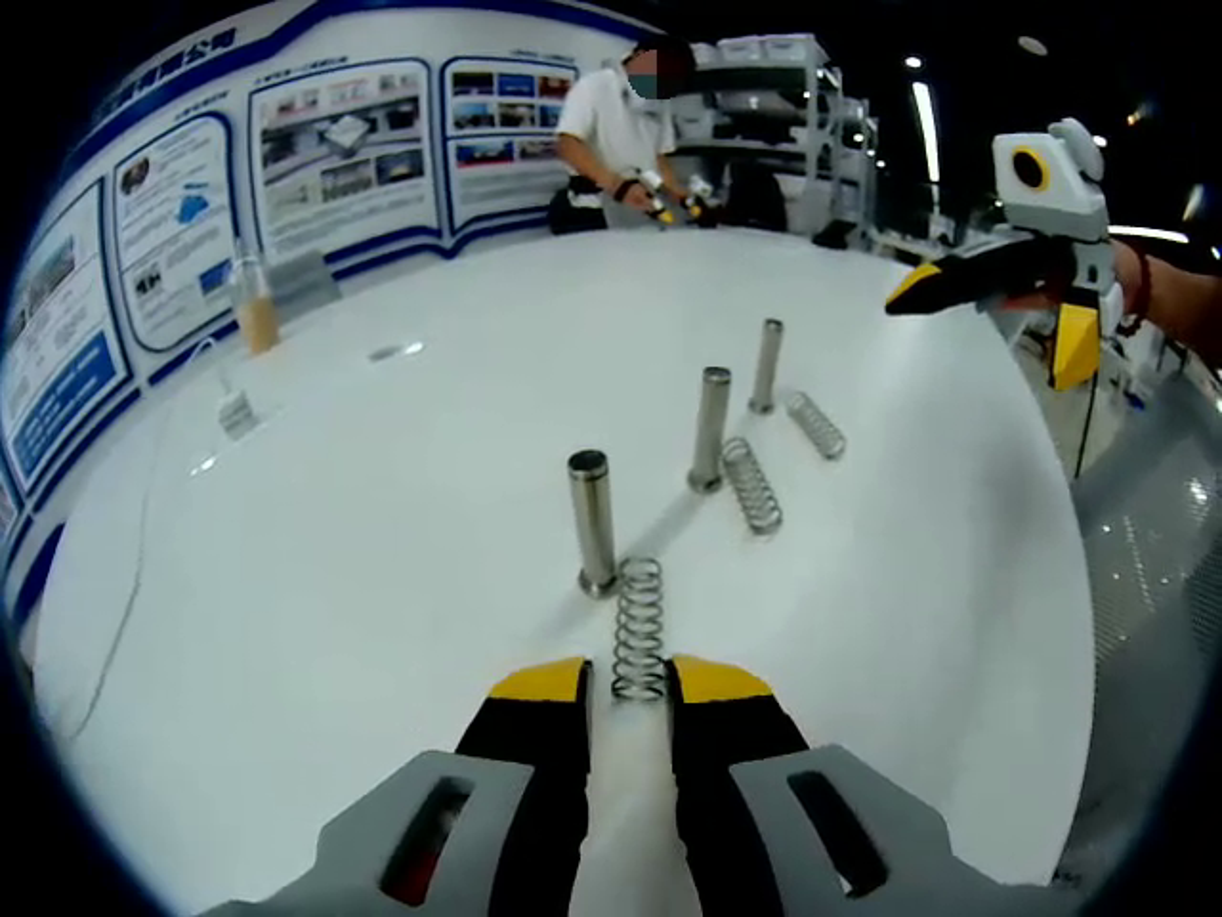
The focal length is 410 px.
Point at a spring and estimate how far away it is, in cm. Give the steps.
Location: (638, 614)
Opposite edges: (615, 629), (663, 629)
Apparent span = 663 - 615 = 48 px
Real span ~ 1.6 cm
Distance from the camera = focal length * real span / apparent span = 410 * 1.6 / 48 = 13.7 cm
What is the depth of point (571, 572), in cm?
15.4
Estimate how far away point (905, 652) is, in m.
0.113
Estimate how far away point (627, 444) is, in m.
0.218
